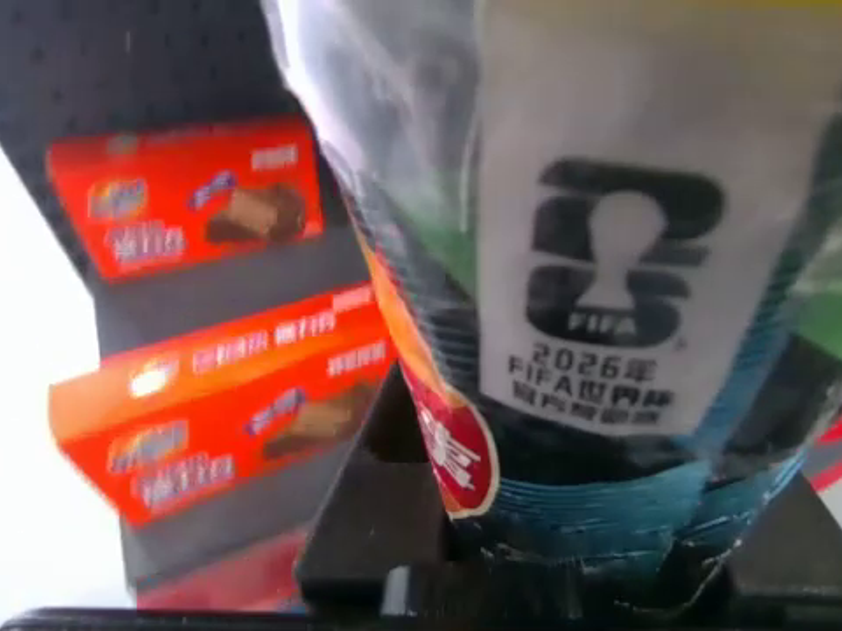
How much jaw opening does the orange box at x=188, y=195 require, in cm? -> 9.5
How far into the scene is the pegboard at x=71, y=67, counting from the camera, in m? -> 0.343
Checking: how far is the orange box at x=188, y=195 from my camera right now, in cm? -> 39.5
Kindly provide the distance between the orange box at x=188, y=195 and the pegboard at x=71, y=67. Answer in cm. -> 9.2
